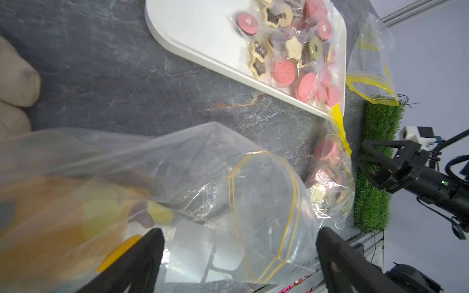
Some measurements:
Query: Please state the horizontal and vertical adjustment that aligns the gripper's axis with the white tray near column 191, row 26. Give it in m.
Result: 0.051m to the left, 0.115m up
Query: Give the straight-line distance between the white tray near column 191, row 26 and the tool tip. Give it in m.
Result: 0.205m
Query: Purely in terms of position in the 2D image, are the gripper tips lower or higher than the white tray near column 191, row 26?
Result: lower
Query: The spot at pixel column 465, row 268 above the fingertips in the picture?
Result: no
